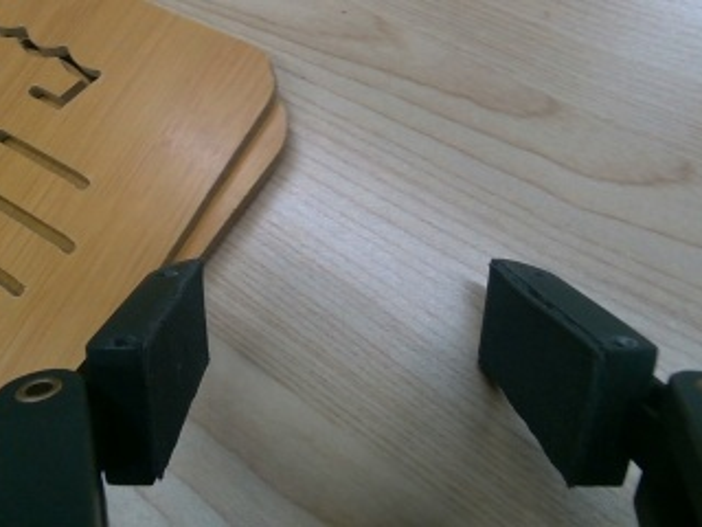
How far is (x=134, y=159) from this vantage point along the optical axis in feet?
0.39

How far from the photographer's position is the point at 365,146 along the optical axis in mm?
124

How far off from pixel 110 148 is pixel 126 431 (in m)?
0.08

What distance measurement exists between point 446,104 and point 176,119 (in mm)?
70

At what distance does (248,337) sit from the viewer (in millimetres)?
113

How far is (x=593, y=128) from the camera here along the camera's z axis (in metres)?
0.12

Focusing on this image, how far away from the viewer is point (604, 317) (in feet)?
0.24

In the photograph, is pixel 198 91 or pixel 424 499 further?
pixel 198 91

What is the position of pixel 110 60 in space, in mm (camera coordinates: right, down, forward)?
(-67, -57, 127)

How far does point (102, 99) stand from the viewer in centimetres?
12.3

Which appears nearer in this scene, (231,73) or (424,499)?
(424,499)

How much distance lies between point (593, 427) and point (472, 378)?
4.1 centimetres

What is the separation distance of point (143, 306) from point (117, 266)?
46 millimetres

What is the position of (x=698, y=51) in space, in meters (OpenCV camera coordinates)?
(0.086, -0.053, 0.126)

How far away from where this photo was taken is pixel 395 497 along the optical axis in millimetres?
102

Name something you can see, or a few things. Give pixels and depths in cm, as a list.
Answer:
- boards (7, 141): 12.4 cm

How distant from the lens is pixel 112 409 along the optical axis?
63mm
